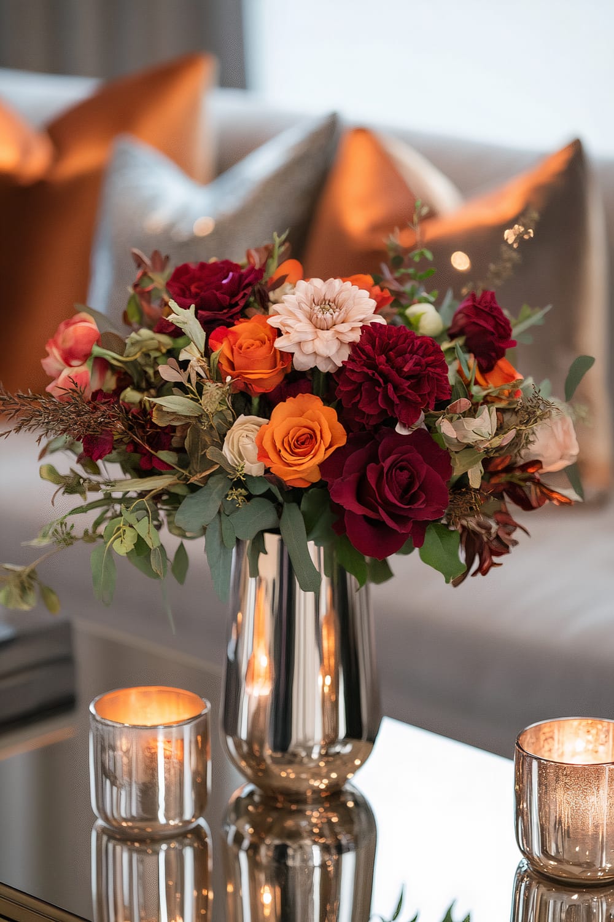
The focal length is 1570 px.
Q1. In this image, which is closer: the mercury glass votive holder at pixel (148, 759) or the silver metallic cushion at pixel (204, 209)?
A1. mercury glass votive holder

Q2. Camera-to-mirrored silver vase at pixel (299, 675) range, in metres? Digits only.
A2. 1.10

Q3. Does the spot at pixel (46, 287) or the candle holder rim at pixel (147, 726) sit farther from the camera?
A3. spot at pixel (46, 287)

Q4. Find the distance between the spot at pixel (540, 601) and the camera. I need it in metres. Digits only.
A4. 1.63

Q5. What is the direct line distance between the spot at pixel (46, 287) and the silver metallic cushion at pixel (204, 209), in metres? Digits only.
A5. 0.38

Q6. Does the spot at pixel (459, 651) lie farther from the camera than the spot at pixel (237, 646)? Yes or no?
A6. Yes

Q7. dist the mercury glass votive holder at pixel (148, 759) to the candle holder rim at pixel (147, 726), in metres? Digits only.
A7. 0.02

